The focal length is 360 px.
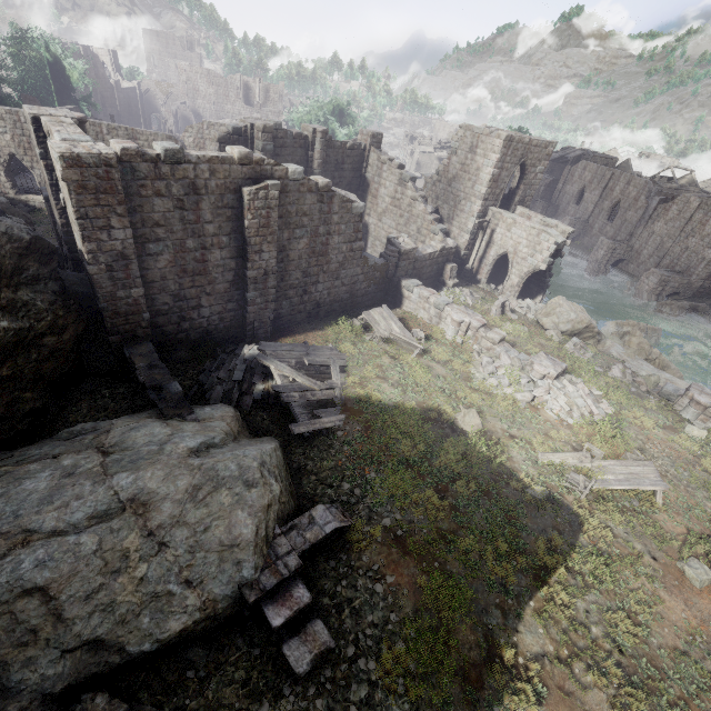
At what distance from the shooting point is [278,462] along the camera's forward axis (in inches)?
375

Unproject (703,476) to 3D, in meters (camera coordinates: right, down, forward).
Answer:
(12.54, 4.34, 12.80)

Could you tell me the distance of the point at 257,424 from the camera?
1206 cm

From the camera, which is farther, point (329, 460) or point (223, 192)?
point (223, 192)

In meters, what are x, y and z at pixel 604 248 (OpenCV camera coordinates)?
(31.18, -13.40, 44.44)

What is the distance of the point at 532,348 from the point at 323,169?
1798 cm

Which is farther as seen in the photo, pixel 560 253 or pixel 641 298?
pixel 641 298

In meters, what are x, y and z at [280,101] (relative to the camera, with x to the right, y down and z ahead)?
(-16.39, -55.47, 77.69)

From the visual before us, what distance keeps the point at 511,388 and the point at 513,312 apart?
9.43m

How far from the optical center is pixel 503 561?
898 centimetres

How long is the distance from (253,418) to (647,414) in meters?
16.6

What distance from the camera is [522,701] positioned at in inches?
270

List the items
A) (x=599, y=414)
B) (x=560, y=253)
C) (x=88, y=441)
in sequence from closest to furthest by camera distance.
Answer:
1. (x=88, y=441)
2. (x=599, y=414)
3. (x=560, y=253)

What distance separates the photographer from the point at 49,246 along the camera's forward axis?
1082 cm

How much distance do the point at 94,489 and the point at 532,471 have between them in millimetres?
12348

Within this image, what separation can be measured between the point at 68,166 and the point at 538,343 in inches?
831

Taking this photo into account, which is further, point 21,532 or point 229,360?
point 229,360

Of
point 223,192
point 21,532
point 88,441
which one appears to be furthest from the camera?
point 223,192

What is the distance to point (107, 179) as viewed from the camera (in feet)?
32.0

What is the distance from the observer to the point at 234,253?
13.8m

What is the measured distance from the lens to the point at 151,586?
270 inches

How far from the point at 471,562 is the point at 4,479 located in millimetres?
10892

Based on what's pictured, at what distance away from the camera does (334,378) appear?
14336 mm
